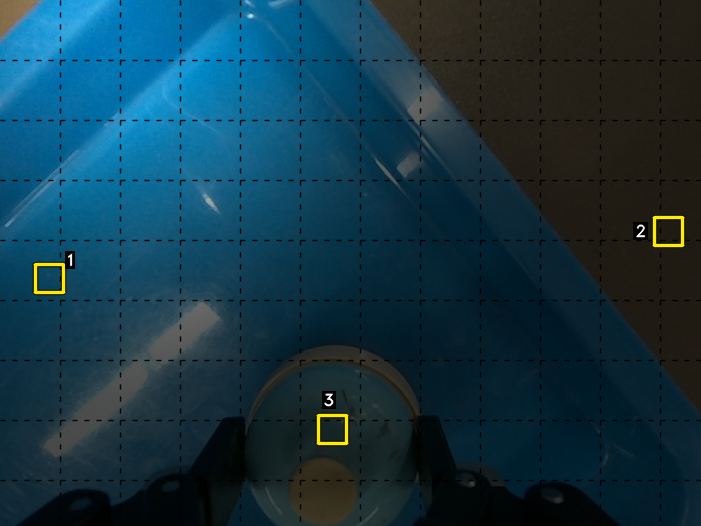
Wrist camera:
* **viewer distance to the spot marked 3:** 13.7 centimetres
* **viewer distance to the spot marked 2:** 16.3 centimetres
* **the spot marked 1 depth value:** 17.4 centimetres
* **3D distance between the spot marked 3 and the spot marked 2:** 14.0 centimetres
